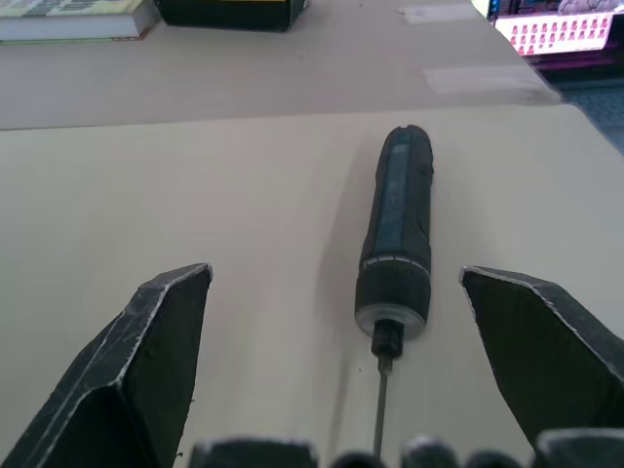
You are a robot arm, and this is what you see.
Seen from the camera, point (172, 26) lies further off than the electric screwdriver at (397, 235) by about 33.8 cm.
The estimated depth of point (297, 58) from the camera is 44.6 cm.
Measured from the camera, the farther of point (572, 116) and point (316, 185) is point (572, 116).
